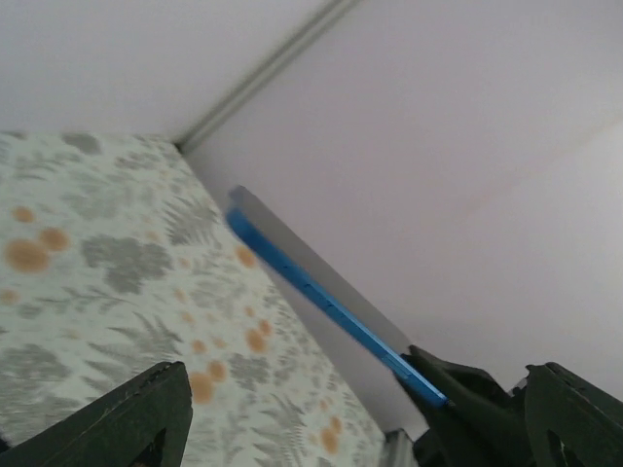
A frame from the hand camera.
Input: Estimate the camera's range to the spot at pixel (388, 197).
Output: approximately 76.4 cm
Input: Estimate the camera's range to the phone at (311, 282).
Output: approximately 17.7 cm
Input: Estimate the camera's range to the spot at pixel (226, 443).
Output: approximately 51.5 cm
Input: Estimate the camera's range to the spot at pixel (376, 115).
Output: approximately 74.1 cm
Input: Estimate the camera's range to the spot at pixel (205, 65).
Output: approximately 67.2 cm
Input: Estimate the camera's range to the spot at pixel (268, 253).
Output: approximately 17.0 cm
